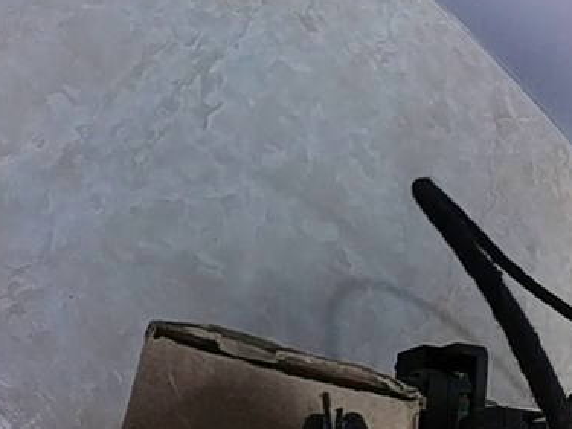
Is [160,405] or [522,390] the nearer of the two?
[160,405]

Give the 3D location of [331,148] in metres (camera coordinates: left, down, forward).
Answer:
(-0.033, -0.047, 0.382)

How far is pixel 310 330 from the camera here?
316 mm

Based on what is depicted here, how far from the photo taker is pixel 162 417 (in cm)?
10.5

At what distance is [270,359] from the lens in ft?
0.362

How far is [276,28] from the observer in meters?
0.414

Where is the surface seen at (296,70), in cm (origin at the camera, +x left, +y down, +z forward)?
(-0.8, -10.9, 40.1)

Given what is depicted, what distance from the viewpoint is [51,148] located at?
300mm

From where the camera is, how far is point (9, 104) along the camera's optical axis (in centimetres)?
29.9

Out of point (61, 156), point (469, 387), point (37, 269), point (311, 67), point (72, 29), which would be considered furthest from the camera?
point (311, 67)

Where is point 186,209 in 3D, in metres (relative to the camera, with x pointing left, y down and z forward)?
(0.059, -0.002, 0.319)

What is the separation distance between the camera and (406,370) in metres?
0.214

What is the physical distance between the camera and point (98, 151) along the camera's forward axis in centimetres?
31.1

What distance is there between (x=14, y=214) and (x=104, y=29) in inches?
5.93

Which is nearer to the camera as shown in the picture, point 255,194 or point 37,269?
point 37,269

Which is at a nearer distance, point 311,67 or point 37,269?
point 37,269

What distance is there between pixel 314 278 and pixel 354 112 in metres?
0.144

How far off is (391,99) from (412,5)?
0.474 ft

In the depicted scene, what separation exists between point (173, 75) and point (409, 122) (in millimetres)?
192

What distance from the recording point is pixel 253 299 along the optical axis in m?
0.311

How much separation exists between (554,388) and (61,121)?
30.0 cm

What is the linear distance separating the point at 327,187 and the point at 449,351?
0.181 m

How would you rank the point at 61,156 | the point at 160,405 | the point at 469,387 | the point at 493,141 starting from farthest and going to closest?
the point at 493,141 → the point at 61,156 → the point at 469,387 → the point at 160,405
